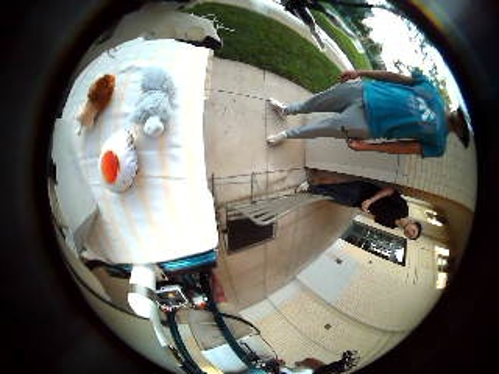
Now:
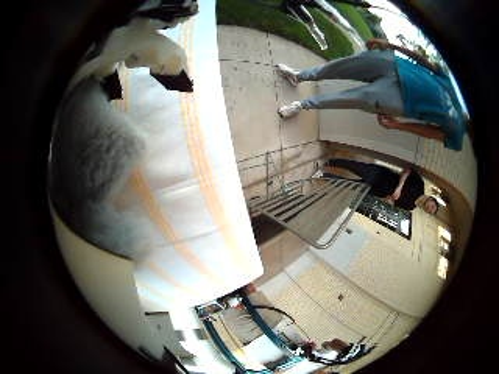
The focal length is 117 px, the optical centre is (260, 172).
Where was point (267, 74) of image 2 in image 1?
[260, 106]
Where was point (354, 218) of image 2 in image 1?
[344, 248]
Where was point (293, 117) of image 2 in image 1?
[280, 145]
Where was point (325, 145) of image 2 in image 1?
[311, 172]
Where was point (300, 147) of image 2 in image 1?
[285, 172]
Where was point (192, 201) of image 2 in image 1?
[181, 158]
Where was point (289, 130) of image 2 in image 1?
[275, 156]
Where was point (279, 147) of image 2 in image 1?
[265, 170]
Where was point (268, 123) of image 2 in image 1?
[256, 149]
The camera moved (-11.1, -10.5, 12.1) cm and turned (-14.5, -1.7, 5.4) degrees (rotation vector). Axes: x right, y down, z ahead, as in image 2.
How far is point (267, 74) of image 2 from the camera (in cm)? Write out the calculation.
Match in image 1: (260, 106)
Lens distortion: too large to triangulate
Depth ≈ 80.8 cm
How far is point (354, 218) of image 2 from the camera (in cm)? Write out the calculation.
Match in image 1: (344, 248)
Lens distortion: too large to triangulate
Depth ≈ 300.8 cm
